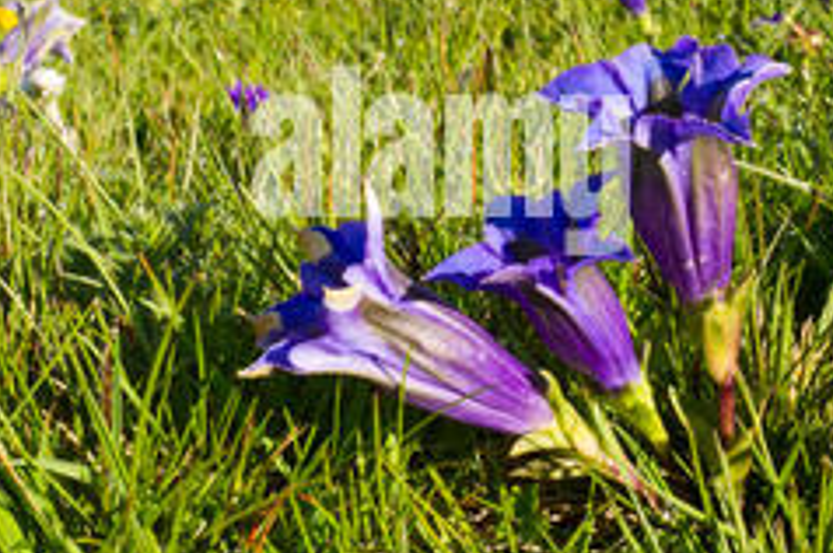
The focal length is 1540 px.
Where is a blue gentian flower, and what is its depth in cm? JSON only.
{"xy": [393, 337], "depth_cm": 29.1}
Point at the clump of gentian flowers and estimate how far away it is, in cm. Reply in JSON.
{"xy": [677, 236], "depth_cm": 30.1}
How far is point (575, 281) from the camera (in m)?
0.294
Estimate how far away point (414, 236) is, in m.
0.382
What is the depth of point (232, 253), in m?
0.365
